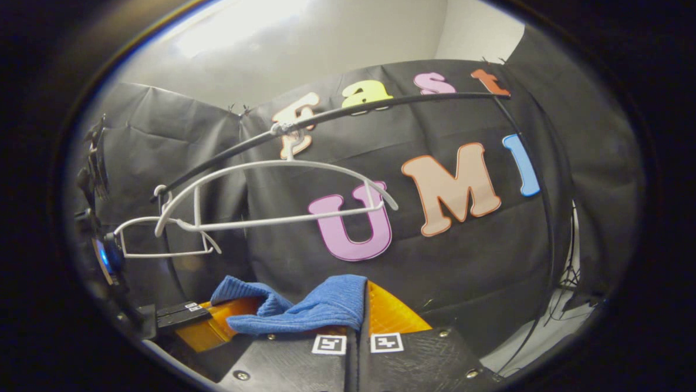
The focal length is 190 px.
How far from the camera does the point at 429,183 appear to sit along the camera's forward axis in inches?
23.06

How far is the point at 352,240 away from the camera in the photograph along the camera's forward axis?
63.6 cm

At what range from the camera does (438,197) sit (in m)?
0.574

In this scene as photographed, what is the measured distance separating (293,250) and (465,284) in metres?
0.653

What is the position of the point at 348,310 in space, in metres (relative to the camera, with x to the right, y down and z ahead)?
(0.000, 0.070, 0.085)

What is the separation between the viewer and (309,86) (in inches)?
34.55

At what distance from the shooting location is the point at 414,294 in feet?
1.768

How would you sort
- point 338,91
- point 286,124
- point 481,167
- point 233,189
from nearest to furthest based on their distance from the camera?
point 286,124 < point 481,167 < point 233,189 < point 338,91

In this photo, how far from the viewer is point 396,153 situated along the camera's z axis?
0.642 m

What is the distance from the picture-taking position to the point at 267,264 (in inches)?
25.34

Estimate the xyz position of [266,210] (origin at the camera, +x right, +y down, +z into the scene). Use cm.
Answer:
(-33.0, 6.3, 70.2)

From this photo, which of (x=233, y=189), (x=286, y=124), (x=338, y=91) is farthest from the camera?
(x=338, y=91)

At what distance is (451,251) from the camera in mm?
541

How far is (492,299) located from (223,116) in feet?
5.234

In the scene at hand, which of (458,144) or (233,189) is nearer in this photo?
(458,144)

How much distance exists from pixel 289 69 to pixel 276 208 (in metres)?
1.260

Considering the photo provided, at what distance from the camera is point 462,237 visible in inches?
21.28

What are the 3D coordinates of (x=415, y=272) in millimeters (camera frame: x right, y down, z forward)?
(228, 294, 556)

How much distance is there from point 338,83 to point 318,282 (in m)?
1.067

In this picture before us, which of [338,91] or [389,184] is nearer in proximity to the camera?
[389,184]

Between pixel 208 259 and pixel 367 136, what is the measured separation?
794 millimetres

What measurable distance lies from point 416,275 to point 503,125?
0.820 m

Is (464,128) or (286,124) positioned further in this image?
(464,128)
